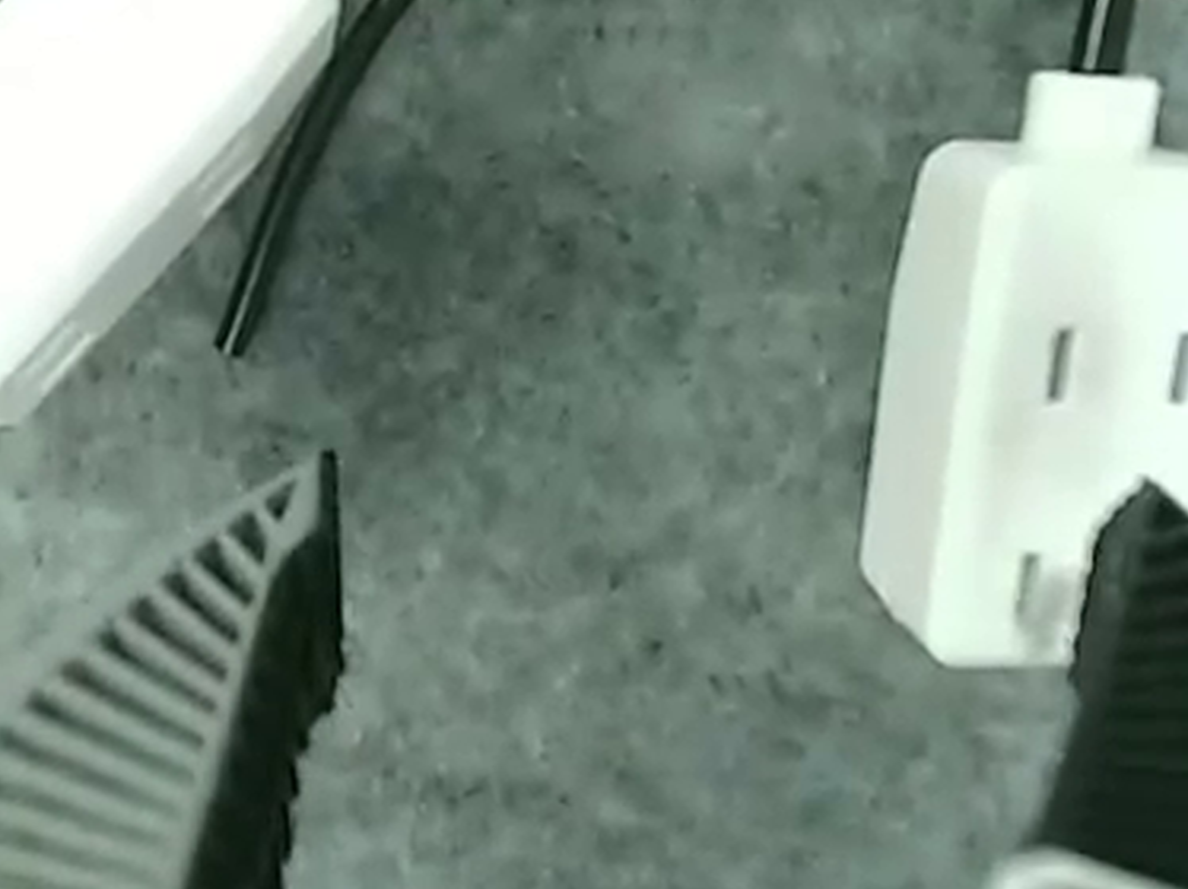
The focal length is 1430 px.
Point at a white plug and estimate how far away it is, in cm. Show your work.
Pixel: (1078, 293)
Edges: (1034, 665), (1104, 79)
Size in the image = sqrt((1104 - 1034)**2 + (665 - 79)**2) = 590 px
Physical size ~ 5.5 cm
Distance from the camera = focal length * physical size / size in the image = 1430 * 5.5 / 590 = 13.3 cm
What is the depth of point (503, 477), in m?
0.149
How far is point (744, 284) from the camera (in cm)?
15.1
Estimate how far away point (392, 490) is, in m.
0.148
